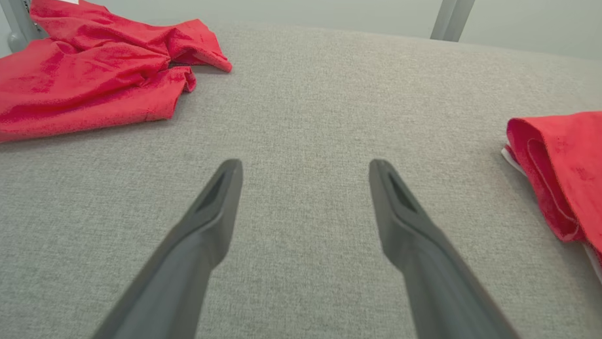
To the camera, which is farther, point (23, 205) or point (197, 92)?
point (197, 92)

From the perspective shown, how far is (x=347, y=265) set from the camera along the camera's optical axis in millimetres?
192

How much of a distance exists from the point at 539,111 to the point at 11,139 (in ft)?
1.512

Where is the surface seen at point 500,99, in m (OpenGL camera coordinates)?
(0.205, 0.072, -0.328)

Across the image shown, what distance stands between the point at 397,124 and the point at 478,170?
0.073 m

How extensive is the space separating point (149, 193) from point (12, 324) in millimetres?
96

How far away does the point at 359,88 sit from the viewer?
0.317m

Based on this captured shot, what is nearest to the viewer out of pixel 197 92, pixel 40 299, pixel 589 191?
pixel 40 299

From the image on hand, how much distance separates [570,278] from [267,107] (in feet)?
0.804

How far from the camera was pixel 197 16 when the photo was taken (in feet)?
2.442

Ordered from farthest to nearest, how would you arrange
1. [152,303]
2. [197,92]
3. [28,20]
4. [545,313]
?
[28,20] > [197,92] > [545,313] > [152,303]

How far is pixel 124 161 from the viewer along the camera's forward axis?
225mm

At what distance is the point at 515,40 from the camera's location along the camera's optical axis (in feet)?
2.532

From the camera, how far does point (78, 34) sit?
0.284 m

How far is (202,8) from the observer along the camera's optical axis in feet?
2.400

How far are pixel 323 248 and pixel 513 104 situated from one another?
262mm

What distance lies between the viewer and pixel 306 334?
0.170 meters

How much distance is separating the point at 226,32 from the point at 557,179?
38.4 cm

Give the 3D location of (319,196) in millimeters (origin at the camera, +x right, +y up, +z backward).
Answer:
(13, -18, -220)

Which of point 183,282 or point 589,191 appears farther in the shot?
point 589,191

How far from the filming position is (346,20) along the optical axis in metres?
0.747

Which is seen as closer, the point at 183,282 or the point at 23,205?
the point at 183,282

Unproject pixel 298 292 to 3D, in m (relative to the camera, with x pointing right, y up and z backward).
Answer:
(-0.001, -0.068, -0.181)
